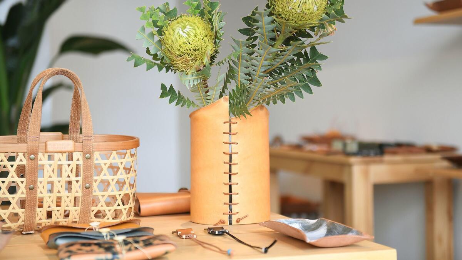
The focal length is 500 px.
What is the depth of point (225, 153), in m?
0.90
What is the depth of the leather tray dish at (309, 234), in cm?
76.0
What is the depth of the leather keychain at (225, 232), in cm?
81.8
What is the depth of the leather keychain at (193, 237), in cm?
77.3
